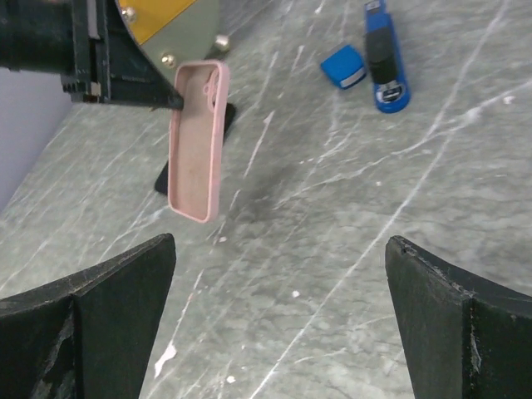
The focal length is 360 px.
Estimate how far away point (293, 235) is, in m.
0.363
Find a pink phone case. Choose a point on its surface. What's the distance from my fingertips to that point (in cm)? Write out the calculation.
Where the fingertips would meet: pixel (280, 243), depth ≈ 14.9 cm
Pink phone case: pixel (203, 75), depth ≈ 34.7 cm
Forward = object depth - fingertip depth = 34.7 - 14.9 = 19.8 cm
Right of the fingertips ≈ -8.2 cm
Down from the fingertips ≈ -13.7 cm
Straight-line distance = √(forward² + right² + down²) = √(19.8² + (-8.2)² + (-13.7)²) = 25.4 cm
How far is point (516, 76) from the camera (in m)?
0.339
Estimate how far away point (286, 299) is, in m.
0.334
